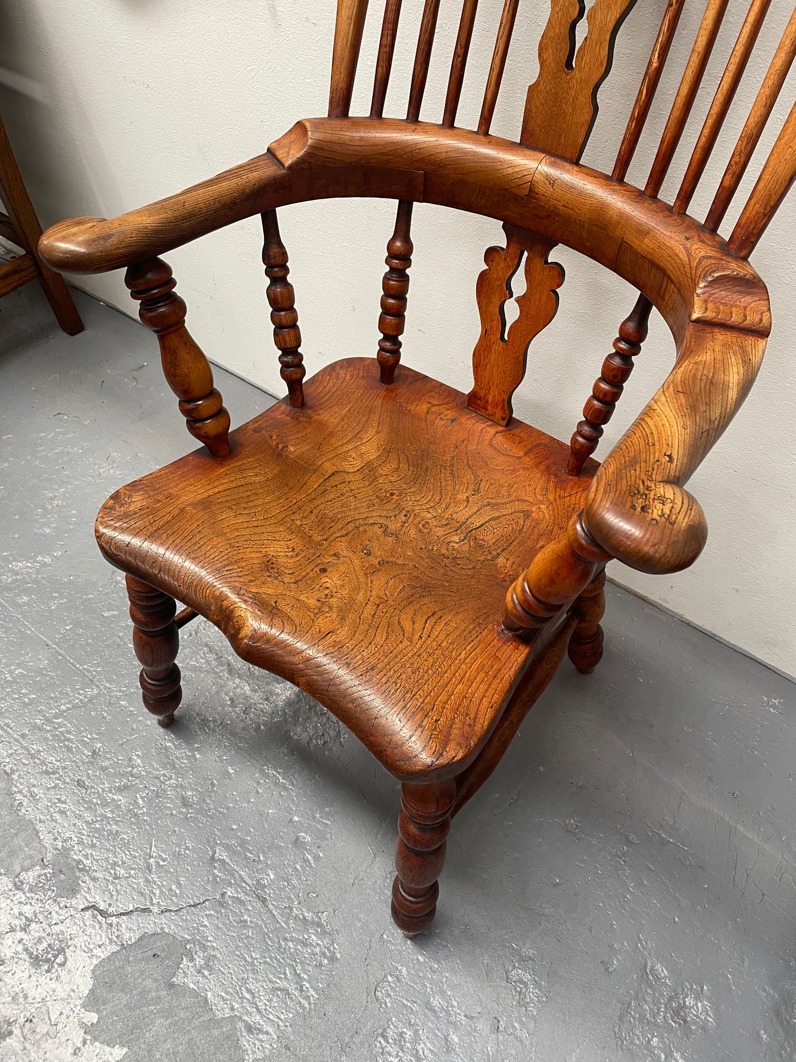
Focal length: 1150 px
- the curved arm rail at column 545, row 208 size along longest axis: 586 millimetres
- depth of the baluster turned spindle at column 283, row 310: 1089 millimetres
